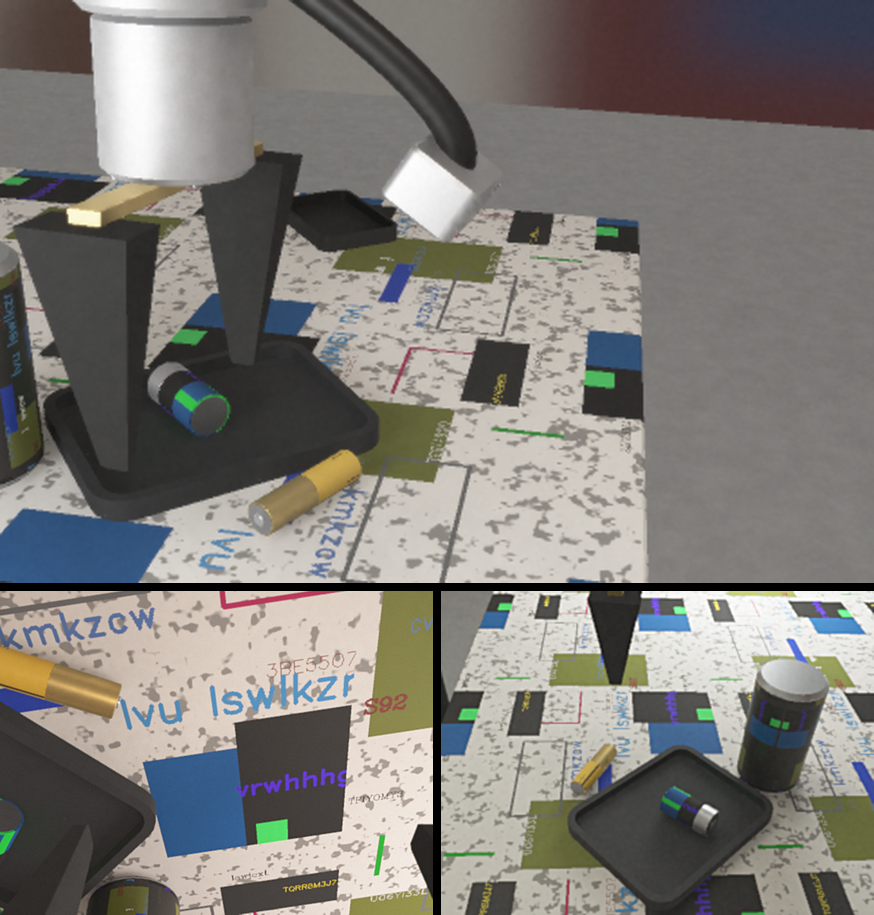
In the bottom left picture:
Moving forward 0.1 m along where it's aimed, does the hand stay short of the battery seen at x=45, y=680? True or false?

false

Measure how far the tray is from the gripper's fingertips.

about 0.149 m

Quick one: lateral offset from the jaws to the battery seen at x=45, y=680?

left by 0.088 m

